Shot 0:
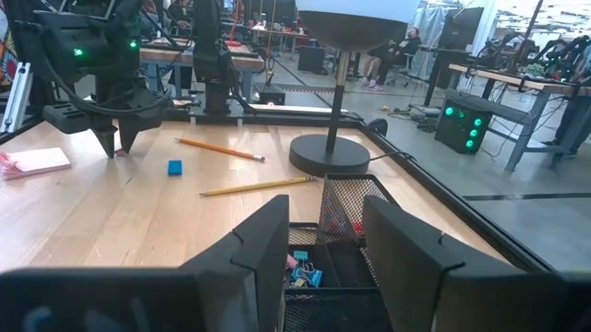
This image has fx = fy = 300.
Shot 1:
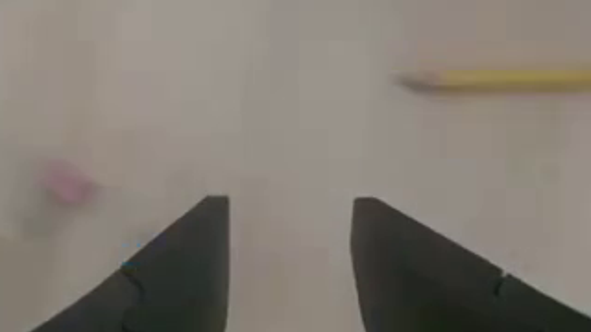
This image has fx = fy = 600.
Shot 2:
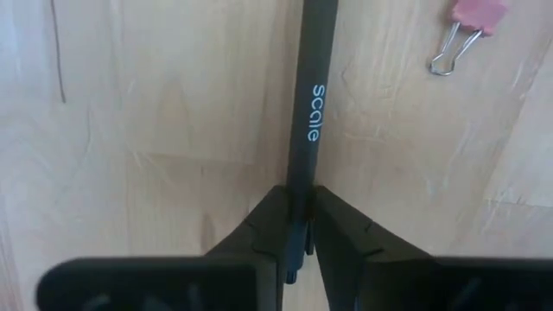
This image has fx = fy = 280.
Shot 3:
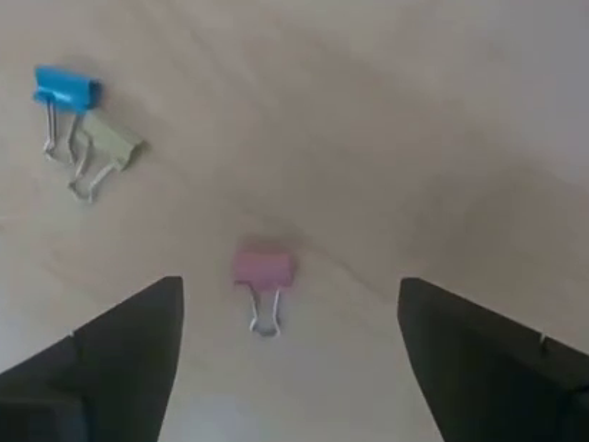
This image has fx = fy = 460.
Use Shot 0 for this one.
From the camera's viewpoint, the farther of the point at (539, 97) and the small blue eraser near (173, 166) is the point at (539, 97).
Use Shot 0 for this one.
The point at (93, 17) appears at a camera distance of 0.37 meters.
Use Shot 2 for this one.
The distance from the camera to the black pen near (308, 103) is 0.09 meters.
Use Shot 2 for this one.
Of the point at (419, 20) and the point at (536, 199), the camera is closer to the point at (419, 20).
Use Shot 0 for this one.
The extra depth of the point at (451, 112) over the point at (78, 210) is 2.65 meters.
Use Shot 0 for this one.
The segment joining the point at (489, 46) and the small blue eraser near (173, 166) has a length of 3.55 meters.
